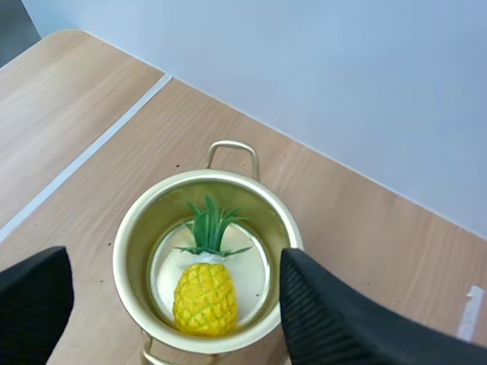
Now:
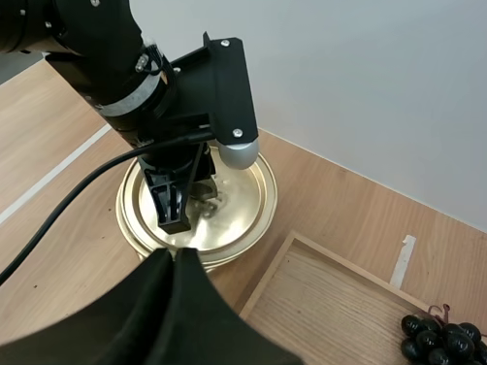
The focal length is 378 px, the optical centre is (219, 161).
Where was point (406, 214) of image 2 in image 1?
[471, 256]
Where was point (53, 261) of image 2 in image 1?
hidden
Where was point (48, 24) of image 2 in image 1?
moved
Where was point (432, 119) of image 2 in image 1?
out of view
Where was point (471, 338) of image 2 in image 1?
out of view
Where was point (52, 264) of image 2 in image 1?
hidden
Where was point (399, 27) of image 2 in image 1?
out of view
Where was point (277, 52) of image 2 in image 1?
[320, 54]
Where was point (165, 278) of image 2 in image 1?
on the gripper
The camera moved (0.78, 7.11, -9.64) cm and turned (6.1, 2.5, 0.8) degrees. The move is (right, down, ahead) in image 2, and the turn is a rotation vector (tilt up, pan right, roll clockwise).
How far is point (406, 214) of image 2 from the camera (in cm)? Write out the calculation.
In image 1: (471, 256)
Lens distortion: small
Without the rotation = (471, 256) rotated by (-6.1, -2.5, -0.8) degrees = (457, 293)
Disparity in y = 293 - 214 = 79 px
Pixels from centre = 293 - 161 = 132 px
Depth = (focal length · move down - pixels from centre · move ahead) / disparity = (378 · 7.11 - 132 · (-9.64)) / 79 = (2687.58 - (-1272.48)) / 79 = 3960.06 / 79 = 50.1 cm
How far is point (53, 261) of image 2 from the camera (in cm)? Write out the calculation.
In image 1: hidden, so can't triangulate
Depth by eye ≈ 43.8 cm
